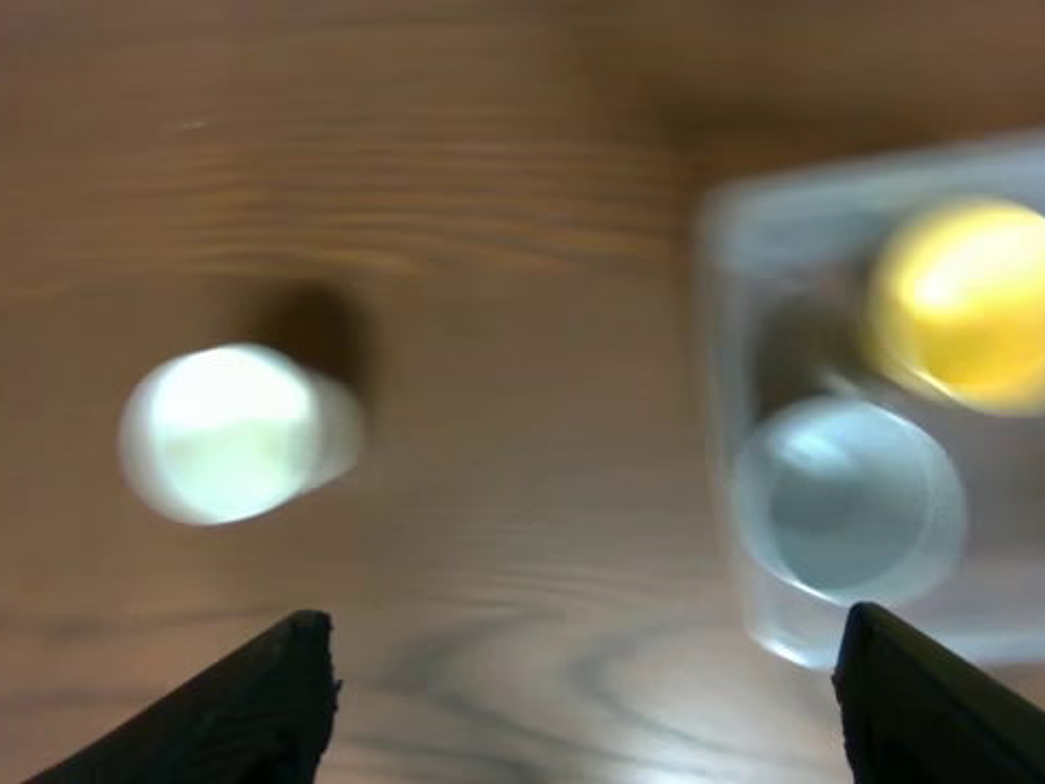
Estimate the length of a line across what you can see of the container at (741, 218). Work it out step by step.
True span: about 26.3 cm
Edges: (977, 142), (1002, 662)
Span in the image = sqrt((1002 - 977)^2 + (662 - 142)^2) = 521 px
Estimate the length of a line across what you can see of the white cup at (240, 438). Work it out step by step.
True span: about 7.6 cm
Edges: (220, 346), (257, 514)
Span in the image = sqrt((257 - 220)^2 + (514 - 346)^2) = 172 px
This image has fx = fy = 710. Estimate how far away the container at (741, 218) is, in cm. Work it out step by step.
Depth = focal length * true span / span in the image = 710 * 26.3 / 521 = 35.8 cm
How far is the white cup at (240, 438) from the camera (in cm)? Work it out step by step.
Depth = focal length * true span / span in the image = 710 * 7.6 / 172 = 31.4 cm
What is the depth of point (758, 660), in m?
0.360
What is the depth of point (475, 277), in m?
0.386
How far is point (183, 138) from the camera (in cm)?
40.9
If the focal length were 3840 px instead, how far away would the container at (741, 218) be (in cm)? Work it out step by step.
Depth = focal length * true span / span in the image = 3840 * 26.3 / 521 = 193.8 cm
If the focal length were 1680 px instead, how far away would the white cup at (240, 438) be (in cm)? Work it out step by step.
Depth = focal length * true span / span in the image = 1680 * 7.6 / 172 = 74.2 cm
